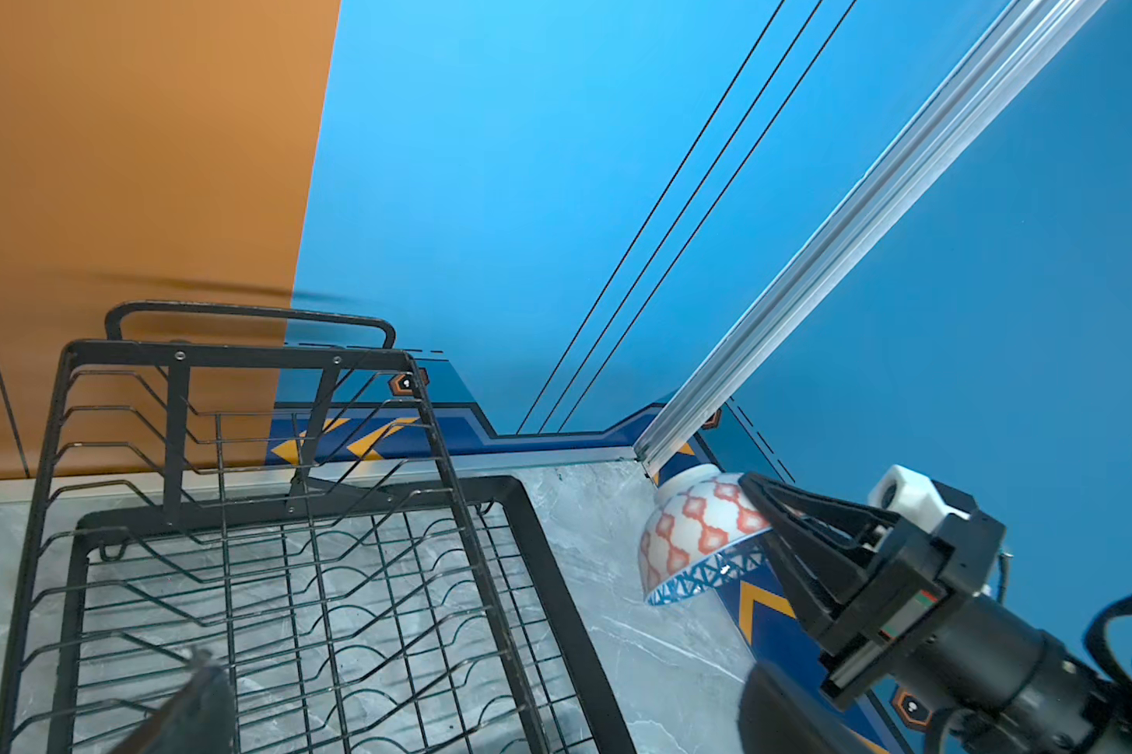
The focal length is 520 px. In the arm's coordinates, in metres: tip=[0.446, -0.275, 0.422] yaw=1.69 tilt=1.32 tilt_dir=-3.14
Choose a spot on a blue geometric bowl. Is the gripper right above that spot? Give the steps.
Blue geometric bowl: at (692, 536)
Going straight down, the gripper lands: below the picture
Gap right in the picture ≈ 0.174 m
Gap up in the picture ≈ 0.136 m
Picture right, in the arm's axes = (cos(yaw), sin(yaw)) = (cos(1.69), sin(1.69)) = (-0.119, 0.993)
Picture up, in the arm's axes = (-sin(yaw), cos(yaw)) = (-0.993, -0.119)
Move = gap right × picture right + gap up × picture up = 0.174 × (-0.119, 0.993) + 0.136 × (-0.993, -0.119) = (-0.156, 0.157) m
Goal = tip + move = (0.446, -0.275) + (-0.156, 0.157) = (0.290, -0.118) m
Length of the move = √((-0.156)² + 0.157²) = 0.221 m
Lined up (within 0.02 m)? 0.221 ≥ 0.02, so no
